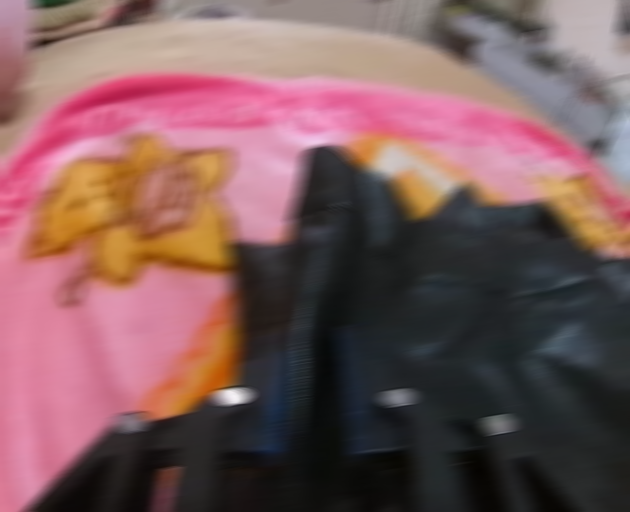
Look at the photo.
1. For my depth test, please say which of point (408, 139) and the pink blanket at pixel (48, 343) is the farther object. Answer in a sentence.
Depth comparison of point (408, 139) and the pink blanket at pixel (48, 343): the farther is point (408, 139).
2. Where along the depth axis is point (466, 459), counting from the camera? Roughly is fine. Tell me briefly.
Along the camera's viewing axis, point (466, 459) is 6 cm out.
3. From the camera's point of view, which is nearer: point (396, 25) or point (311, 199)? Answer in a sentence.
Of the two, point (396, 25) and point (311, 199), the one nearest the camera is point (311, 199).
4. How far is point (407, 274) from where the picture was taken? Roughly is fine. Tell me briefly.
By my estimate, point (407, 274) is 20 cm from the camera.
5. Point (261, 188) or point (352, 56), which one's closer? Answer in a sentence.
Of point (261, 188) and point (352, 56), the one nearer the lens is point (261, 188).
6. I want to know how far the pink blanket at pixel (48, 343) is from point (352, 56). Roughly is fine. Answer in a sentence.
The distance of the pink blanket at pixel (48, 343) from point (352, 56) is about 89 cm.
